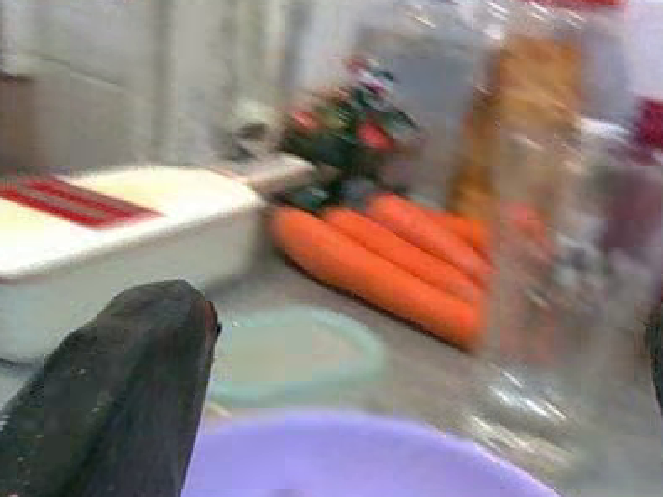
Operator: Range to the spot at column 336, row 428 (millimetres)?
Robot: Around 197 millimetres.
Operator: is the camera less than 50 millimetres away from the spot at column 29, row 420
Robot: no
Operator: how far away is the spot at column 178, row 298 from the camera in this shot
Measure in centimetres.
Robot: It's 9.1 centimetres away.
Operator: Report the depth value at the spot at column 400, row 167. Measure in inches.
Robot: It's roughly 23.8 inches from the lens.
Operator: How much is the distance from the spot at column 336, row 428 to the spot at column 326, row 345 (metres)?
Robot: 0.096 metres
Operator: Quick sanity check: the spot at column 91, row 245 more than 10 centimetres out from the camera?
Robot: yes
